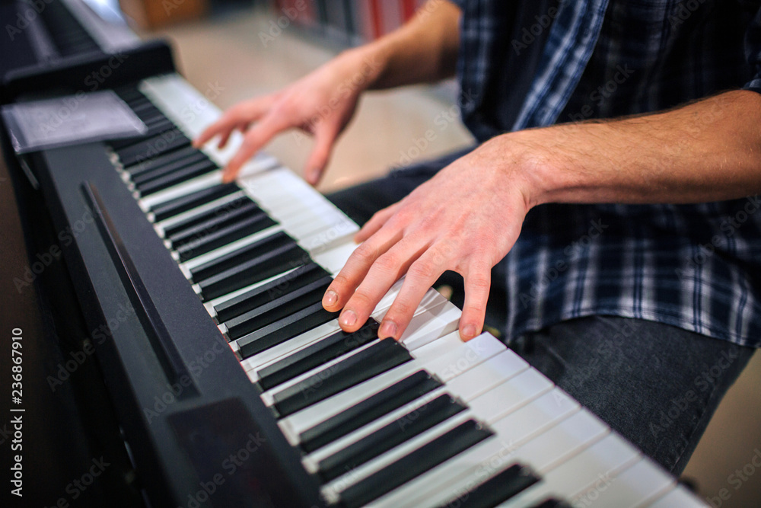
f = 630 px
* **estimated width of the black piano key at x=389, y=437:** 12 millimetres
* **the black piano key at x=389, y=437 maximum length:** 84 millimetres
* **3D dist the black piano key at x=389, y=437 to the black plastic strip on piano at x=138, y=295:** 204 millimetres
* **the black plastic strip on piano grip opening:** 13 millimetres
